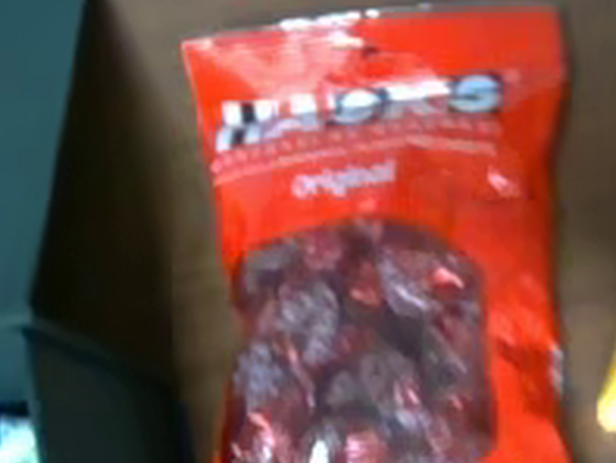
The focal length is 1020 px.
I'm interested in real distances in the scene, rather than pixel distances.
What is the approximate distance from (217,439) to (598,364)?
0.362 feet

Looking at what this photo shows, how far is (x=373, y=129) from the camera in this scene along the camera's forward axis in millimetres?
300

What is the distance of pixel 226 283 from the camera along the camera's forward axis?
0.33 metres

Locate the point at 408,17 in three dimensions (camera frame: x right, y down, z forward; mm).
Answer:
(31, -65, 320)

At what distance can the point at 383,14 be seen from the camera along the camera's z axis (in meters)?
0.32

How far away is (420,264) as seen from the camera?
279 mm

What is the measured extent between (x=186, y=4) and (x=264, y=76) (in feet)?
0.22

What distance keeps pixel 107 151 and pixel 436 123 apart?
0.13 m

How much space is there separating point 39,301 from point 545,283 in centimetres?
13.6

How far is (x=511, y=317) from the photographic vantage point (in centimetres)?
27.3

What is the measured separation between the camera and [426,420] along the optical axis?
26.3cm

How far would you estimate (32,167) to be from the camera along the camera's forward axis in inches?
11.81

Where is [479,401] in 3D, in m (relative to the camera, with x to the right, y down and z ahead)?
(0.046, 0.045, 0.262)

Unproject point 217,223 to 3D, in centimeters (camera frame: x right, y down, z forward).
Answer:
(-2.7, -0.2, 31.1)

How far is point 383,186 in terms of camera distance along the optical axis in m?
0.29

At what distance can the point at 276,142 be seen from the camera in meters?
0.31
